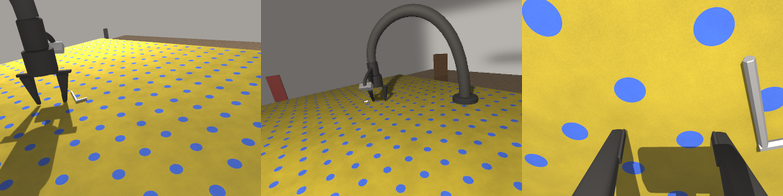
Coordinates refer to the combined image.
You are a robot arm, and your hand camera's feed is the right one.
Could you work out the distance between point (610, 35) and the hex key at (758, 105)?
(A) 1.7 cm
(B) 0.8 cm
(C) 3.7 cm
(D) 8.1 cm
D
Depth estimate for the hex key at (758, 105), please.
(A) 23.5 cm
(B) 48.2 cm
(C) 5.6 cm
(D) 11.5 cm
D
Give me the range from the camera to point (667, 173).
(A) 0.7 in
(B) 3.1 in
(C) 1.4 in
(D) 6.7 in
D
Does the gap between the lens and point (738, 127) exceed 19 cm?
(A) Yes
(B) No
B
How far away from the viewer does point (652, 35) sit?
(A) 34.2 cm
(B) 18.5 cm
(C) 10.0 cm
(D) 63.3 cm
C
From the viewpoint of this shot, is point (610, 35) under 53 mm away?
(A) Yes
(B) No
B
